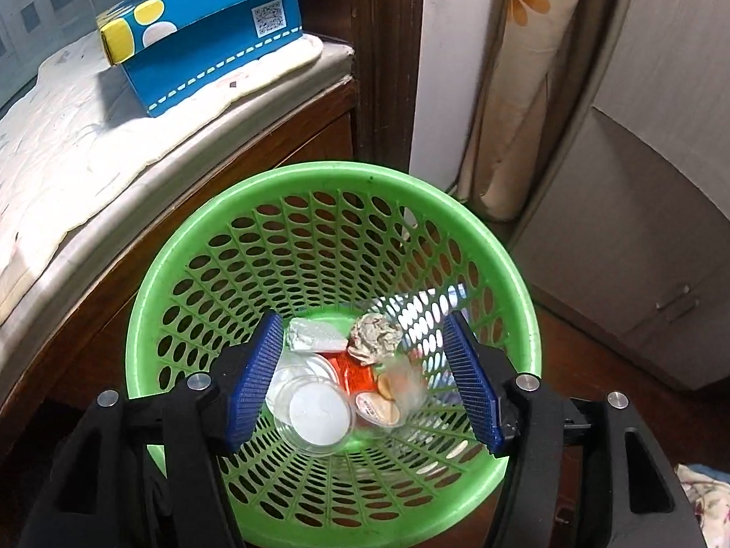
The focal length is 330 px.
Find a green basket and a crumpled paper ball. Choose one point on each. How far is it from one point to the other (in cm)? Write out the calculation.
Green basket: pixel (189, 229), depth ≈ 20.9 cm
Crumpled paper ball: pixel (375, 336), depth ≈ 36.2 cm
Gap across the image ≈ 18.2 cm
Depth gap = 36.2 - 20.9 = 15.3 cm
Total distance = sqrt(gap across the image^2 + depth gap^2) = sqrt(18.2^2 + 15.3^2) = 23.8 cm
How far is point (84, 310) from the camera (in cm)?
17.0
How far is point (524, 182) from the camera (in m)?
0.723
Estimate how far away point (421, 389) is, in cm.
33.3
